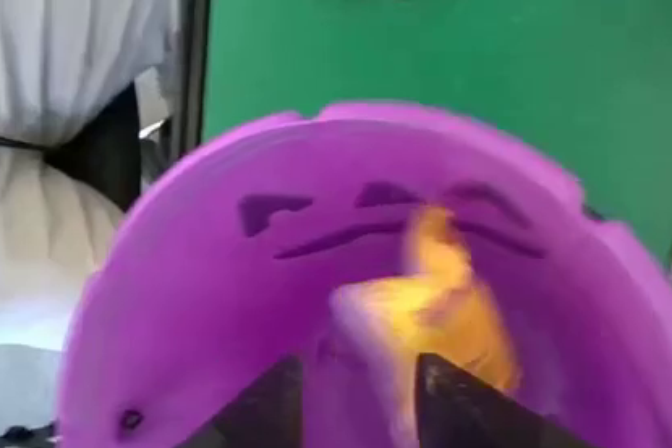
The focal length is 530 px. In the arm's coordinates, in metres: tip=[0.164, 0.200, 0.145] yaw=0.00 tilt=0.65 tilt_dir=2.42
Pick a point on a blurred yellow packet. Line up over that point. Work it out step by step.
Blurred yellow packet: at (447, 308)
Going straight down, the gripper lands at: (406, 369)
Gap right in the picture ≈ 0.009 m
Gap up in the picture ≈ 0.015 m
Picture right, in the arm's axes = (cos(yaw), sin(yaw)) = (cos(0.00), sin(0.00)) = (1.000, 0.000)
Picture up, in the arm's axes = (-sin(yaw), cos(yaw)) = (0.000, 1.000)
Move = gap right * picture right + gap up * picture up = 0.009 * (1.000, 0.000) + 0.015 * (0.000, 1.000) = (0.009, 0.015) m
Target = tip + move = (0.164, 0.200) + (0.009, 0.015) = (0.173, 0.215) m
Length of the move = sqrt(0.009^2 + 0.015^2) = 0.017 m
Lined up to begin with (within 0.02 m)? 0.017 < 0.02, so yes
